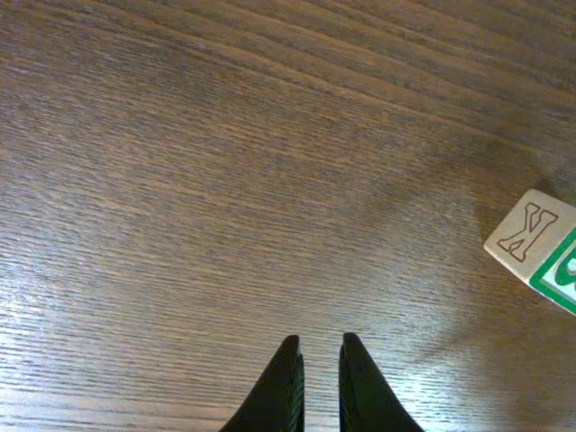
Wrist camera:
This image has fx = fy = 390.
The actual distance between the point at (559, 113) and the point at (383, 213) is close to 74 mm.
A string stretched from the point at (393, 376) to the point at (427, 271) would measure 54 mm.
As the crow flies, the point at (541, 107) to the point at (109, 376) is 199 mm.
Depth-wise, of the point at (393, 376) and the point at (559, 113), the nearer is the point at (559, 113).
